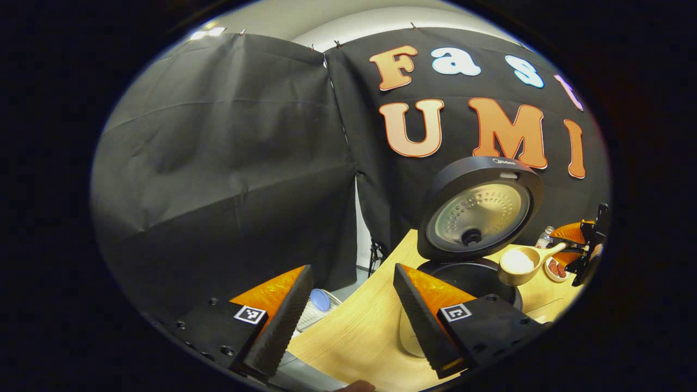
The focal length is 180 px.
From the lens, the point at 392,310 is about 367 mm away.
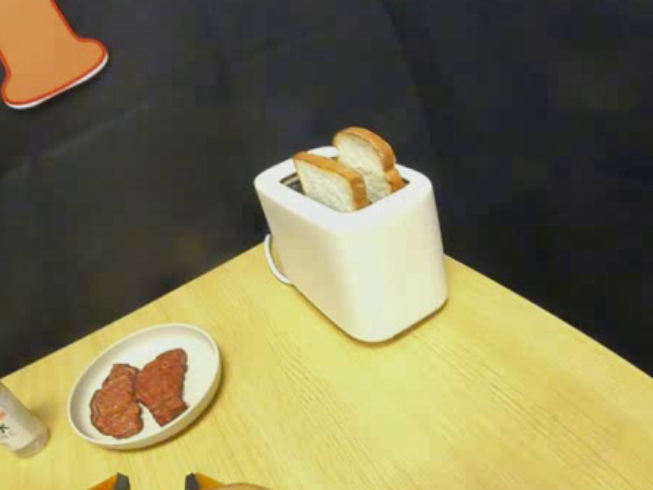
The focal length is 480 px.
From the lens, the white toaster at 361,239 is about 407 mm away.
